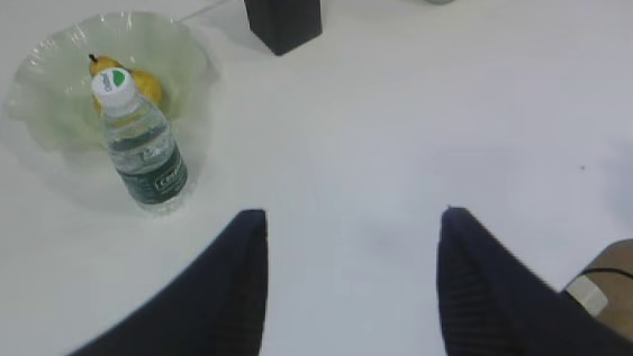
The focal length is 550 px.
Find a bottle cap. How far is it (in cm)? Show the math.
Position in the image: (112, 84)
Opposite edges: (103, 71), (125, 105)
Span in the image = sqrt((125 - 103)^2 + (105 - 71)^2) = 40 px
Real span: about 3.4 cm
Distance = focal length * real span / span in the image = 550 * 3.4 / 40 = 46.8 cm
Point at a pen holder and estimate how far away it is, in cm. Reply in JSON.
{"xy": [282, 8], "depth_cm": 67.6}
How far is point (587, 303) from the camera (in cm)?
116.7
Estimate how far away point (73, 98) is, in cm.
67.9
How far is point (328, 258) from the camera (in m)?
0.543
